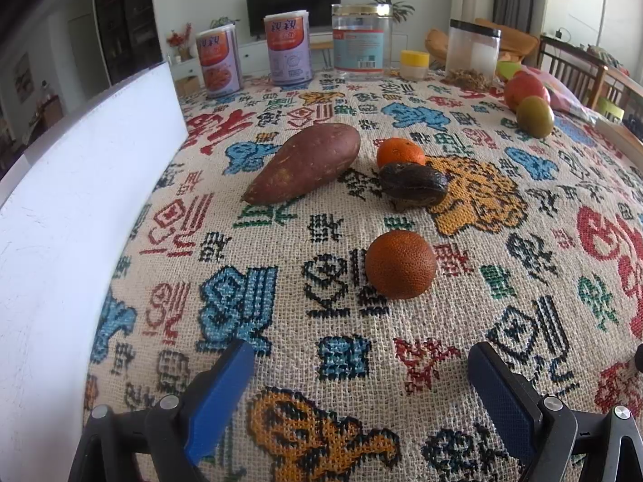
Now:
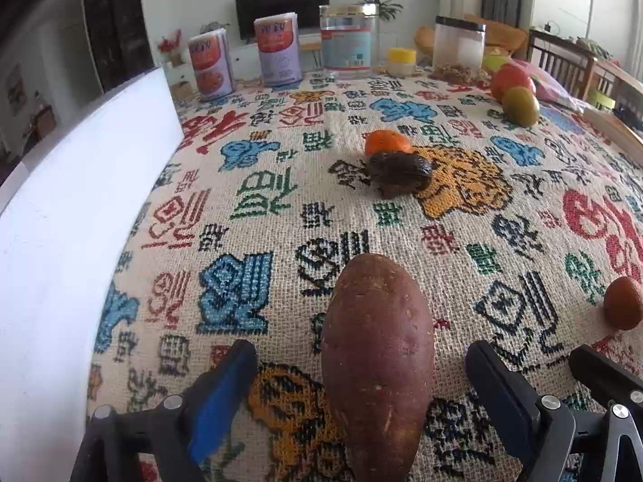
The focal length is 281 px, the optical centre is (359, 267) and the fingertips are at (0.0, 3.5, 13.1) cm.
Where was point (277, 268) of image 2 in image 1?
[282, 284]
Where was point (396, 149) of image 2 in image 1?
[410, 160]
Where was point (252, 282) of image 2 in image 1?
[255, 299]
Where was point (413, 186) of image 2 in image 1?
[427, 201]
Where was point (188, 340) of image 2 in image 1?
[187, 357]
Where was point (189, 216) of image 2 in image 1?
[191, 221]
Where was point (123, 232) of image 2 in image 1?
[123, 235]
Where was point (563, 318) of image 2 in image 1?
[574, 346]
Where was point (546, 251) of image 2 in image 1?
[560, 274]
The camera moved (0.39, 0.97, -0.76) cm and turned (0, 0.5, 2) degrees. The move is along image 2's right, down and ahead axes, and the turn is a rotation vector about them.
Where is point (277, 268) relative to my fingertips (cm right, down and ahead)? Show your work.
Match in image 1: (282, 284)
Lens distortion: small
Without the rotation = (282, 284) rotated by (0, -0.5, -2) degrees = (280, 287)
Shift in y = 287 − 268 = 19 px
Pixels from centre = 287 − 267 = 20 px
Depth = (focal length × move down − pixels from centre × move ahead) ÷ shift = (281 × 0.97 − 20 × (-0.76)) ÷ 19 = (272.57 − (-15.2)) ÷ 19 = 287.77 ÷ 19 = 15.1 cm
Right of the camera ≈ -4.6 cm
Down from the camera ≈ 0.1 cm
From the fingertips = (right, down, depth) − fingertips = (-4.6, 0.1, 15.1) − (0.0, 3.5, 13.1) = (-4.6, -3.4, 2.0) cm
Between the fingers? no
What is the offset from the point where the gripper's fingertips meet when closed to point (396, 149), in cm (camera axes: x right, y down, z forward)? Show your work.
Match in image 1: (410, 160)
Lens distortion: small
Without the rotation = (410, 160) rotated by (0, -0.5, -2) degrees = (404, 158)
Shift in y = 158 − 149 = 9 px, too small to triangulate
Depth by eye ≈ 18.0 cm
Right of the camera ≈ 2.6 cm
Down from the camera ≈ -8.1 cm
From the fingertips = (right, down, depth) − fingertips = (2.6, -8.1, 18.0) − (0.0, 3.5, 13.1) = (2.6, -11.6, 4.9) cm
Between the fingers? no
